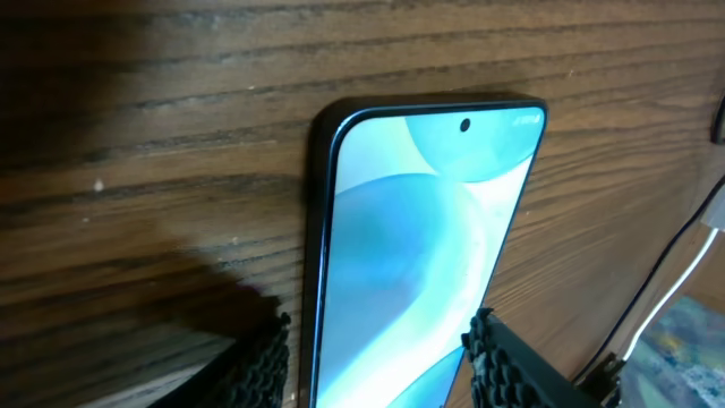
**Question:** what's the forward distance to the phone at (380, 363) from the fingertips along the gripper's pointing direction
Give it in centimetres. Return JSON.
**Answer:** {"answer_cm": 1.4}

